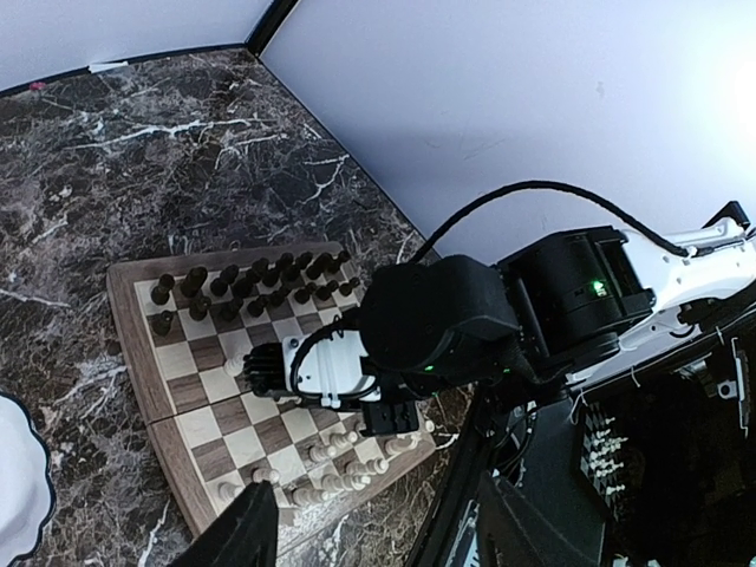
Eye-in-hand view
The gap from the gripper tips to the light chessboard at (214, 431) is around 25.7 centimeters.
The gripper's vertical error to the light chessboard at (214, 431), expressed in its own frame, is 14.7 centimeters down.
